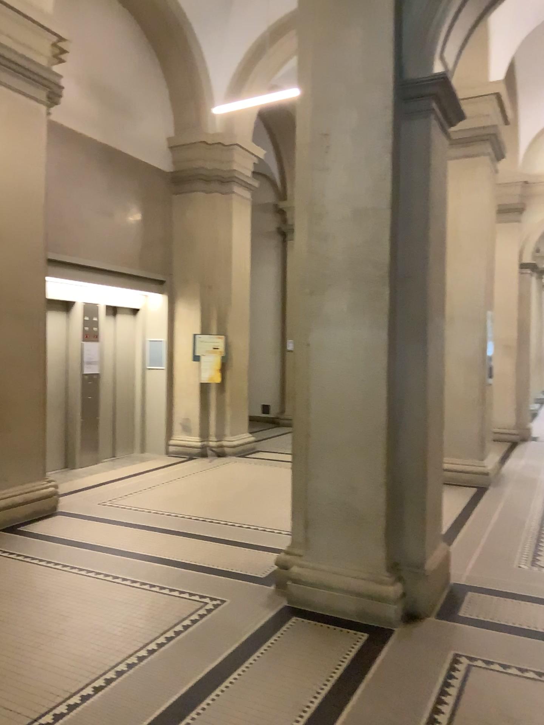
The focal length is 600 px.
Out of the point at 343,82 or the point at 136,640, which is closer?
the point at 136,640

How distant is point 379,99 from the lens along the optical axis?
3.57 meters

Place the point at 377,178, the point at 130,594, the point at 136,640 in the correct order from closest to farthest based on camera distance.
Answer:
the point at 136,640 < the point at 377,178 < the point at 130,594

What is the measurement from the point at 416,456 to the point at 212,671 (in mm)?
1655

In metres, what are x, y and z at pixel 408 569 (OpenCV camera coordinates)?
(0.83, 1.30, 3.64)

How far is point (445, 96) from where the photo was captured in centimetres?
365

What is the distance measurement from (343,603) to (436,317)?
70.6 inches

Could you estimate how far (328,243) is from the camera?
3732 millimetres

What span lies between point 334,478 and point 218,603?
3.45 feet

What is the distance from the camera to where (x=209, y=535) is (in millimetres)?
4949

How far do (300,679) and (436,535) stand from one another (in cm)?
134

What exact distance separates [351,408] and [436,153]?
5.39ft

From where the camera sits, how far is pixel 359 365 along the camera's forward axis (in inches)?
143

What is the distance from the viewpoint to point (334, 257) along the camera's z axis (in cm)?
371

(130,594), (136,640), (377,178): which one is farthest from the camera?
(130,594)

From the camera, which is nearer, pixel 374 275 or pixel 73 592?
pixel 374 275

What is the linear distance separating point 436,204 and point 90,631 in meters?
3.18

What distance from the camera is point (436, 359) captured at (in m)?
3.65

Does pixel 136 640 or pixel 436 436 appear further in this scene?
pixel 436 436

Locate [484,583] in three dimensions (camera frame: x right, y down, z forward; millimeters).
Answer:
(1467, 1572, 4141)

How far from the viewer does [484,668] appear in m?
3.00

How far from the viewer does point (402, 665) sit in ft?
9.88

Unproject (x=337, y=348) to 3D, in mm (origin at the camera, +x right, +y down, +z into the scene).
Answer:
(407, -38, 3703)
